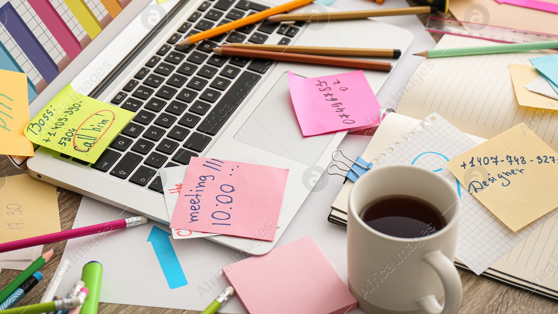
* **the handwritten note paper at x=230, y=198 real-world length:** 80 millimetres
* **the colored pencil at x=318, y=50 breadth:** 7 millimetres
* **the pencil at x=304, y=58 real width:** 7 millimetres
